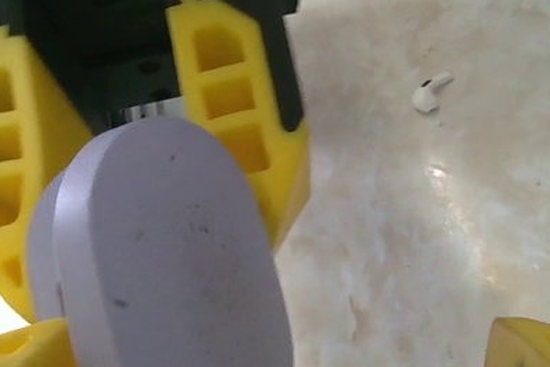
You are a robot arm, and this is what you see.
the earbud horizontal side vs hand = right
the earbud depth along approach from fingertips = 26cm
